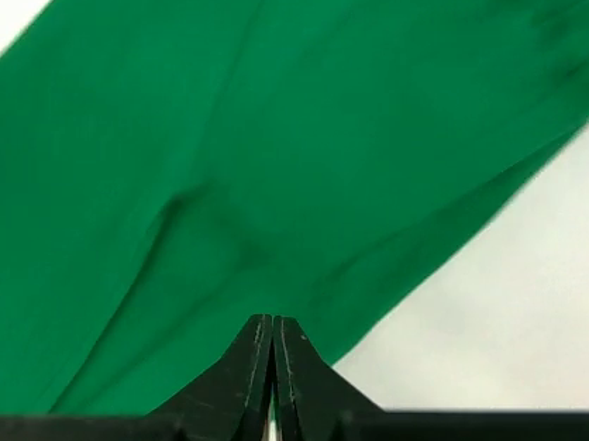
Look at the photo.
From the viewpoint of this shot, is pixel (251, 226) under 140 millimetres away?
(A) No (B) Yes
A
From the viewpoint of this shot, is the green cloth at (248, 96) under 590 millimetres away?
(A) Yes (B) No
A
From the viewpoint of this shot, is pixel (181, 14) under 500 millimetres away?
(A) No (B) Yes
B
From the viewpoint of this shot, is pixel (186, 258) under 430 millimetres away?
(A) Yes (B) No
A
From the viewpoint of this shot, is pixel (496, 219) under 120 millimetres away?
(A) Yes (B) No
B
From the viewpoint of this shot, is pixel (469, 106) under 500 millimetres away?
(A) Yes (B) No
A
